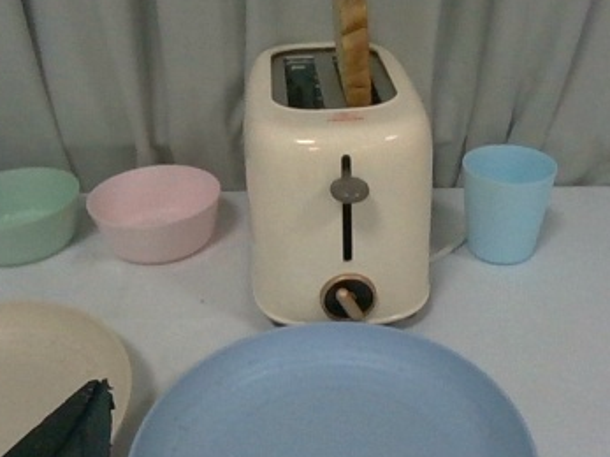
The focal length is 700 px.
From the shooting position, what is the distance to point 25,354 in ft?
1.65

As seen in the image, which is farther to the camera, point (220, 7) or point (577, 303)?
point (220, 7)

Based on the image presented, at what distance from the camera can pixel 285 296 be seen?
1.644 feet

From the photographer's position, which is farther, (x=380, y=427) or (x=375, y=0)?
(x=375, y=0)

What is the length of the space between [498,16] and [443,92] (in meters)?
0.08

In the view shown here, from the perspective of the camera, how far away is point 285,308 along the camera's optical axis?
19.93 inches

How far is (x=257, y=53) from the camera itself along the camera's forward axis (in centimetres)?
62.4

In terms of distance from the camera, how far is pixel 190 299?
56.9 cm

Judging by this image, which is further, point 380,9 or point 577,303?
point 380,9

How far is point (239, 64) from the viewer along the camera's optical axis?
64.4cm

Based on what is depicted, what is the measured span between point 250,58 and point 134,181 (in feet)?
0.55

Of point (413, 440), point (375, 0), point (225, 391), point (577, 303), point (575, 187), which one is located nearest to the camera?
point (413, 440)

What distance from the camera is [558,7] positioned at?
59.7 cm

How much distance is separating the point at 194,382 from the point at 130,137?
0.33 metres

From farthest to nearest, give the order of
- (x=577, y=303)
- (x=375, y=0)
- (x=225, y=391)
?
(x=375, y=0) → (x=577, y=303) → (x=225, y=391)

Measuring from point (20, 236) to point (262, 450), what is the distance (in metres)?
0.31

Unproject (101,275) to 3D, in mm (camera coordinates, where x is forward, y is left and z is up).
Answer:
(603, 175, -40)

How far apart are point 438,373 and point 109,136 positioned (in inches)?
16.13

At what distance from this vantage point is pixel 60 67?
0.65 meters

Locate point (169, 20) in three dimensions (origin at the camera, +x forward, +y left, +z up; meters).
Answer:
(0.611, 0.118, 0.182)

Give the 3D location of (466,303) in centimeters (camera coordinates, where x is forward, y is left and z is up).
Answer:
(55.7, -12.9, -6.0)

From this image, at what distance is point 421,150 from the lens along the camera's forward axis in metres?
0.46

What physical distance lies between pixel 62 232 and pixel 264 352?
257 mm
